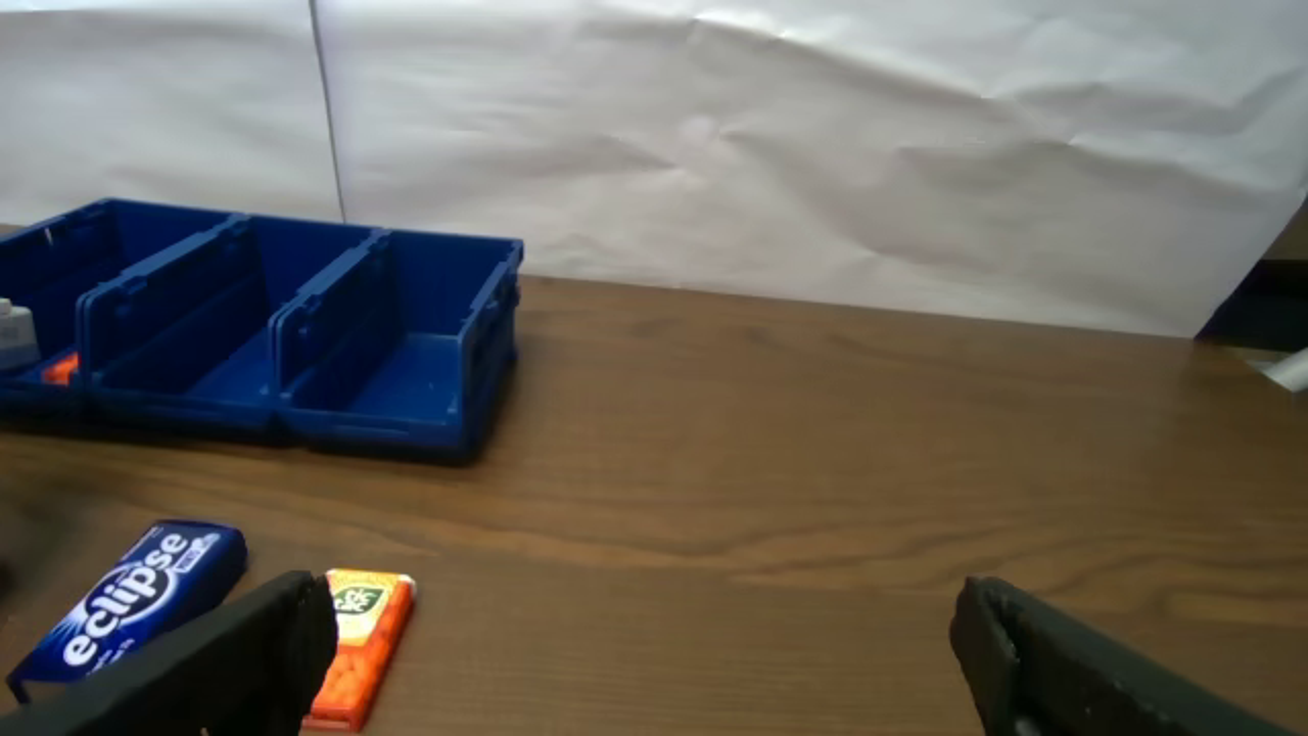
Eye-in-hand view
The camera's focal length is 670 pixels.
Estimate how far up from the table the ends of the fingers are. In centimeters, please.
The drop is 17.0 centimetres.
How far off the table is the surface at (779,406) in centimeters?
It's 0.0 centimetres up.
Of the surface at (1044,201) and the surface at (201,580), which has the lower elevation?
It's the surface at (201,580).
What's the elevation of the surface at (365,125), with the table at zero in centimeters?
It's 12.7 centimetres up.
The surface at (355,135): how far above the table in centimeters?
Its height is 11.8 centimetres.
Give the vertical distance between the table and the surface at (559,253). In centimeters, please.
It's 3.7 centimetres up.
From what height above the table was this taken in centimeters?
The camera is at 24.7 centimetres.
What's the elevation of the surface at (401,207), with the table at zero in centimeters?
It's 6.4 centimetres up.
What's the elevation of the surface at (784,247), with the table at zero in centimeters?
Its height is 6.1 centimetres.
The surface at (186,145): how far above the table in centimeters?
Its height is 9.6 centimetres.
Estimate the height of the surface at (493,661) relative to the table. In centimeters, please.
Its height is 0.0 centimetres.
